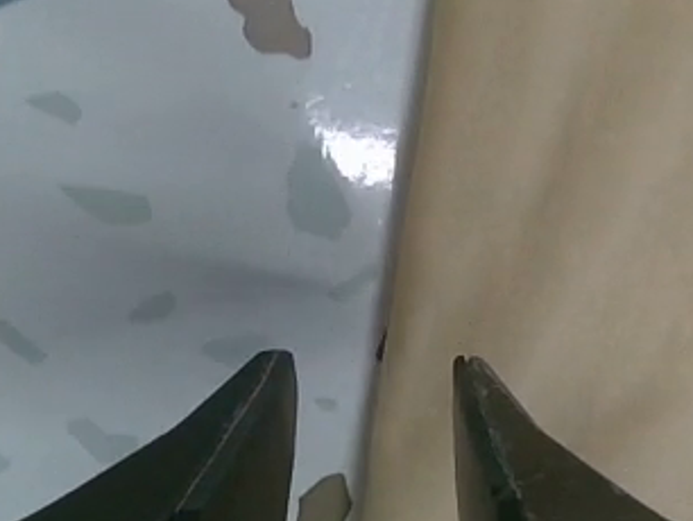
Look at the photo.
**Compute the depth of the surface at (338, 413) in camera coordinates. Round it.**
18 centimetres.

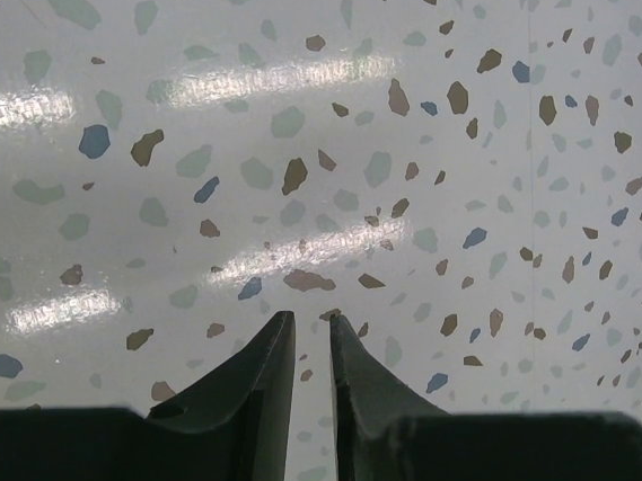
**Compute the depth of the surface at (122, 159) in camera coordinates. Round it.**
21 centimetres.

